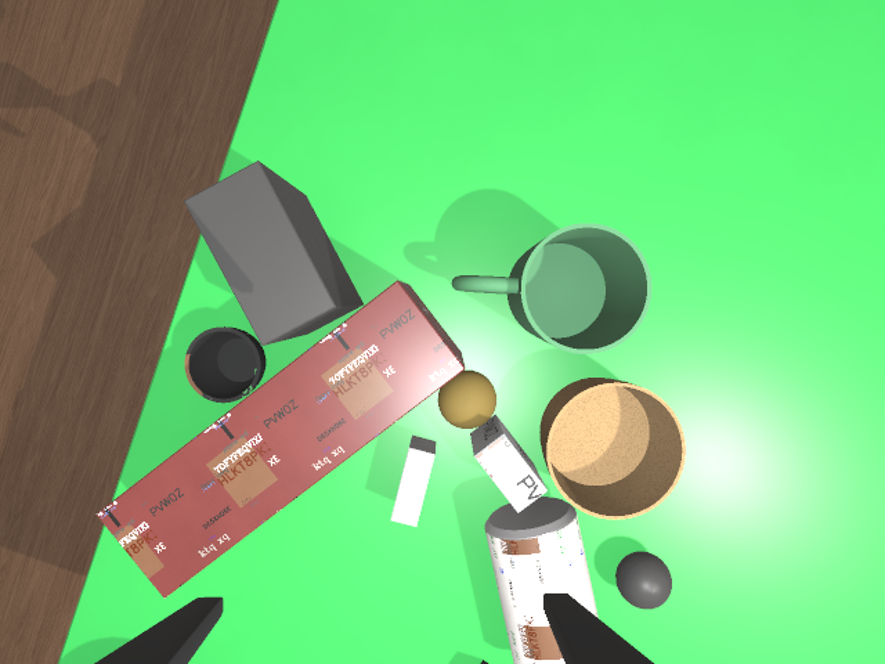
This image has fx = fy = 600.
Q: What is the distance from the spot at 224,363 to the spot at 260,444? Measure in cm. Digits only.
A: 12.7
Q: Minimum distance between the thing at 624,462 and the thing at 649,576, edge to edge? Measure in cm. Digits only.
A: 4.6
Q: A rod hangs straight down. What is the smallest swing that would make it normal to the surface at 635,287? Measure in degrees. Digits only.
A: 90
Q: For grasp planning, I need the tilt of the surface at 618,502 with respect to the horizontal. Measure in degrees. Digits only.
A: 87
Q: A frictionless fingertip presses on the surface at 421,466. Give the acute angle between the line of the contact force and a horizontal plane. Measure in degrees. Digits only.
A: 90
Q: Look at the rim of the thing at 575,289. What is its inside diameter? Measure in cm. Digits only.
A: 7.3
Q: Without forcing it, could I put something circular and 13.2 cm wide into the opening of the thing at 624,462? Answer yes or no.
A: No.
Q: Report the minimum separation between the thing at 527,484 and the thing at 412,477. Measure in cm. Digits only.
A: 2.7
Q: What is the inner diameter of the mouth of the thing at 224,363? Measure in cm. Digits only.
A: 4.8
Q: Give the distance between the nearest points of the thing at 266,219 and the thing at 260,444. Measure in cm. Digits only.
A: 0.9
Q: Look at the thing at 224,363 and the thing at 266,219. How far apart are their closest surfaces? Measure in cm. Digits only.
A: 2.8
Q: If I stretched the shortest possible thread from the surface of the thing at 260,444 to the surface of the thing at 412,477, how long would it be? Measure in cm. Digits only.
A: 2.8
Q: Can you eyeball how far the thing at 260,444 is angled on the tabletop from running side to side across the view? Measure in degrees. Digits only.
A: 38
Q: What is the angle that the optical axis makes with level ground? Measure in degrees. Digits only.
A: 87
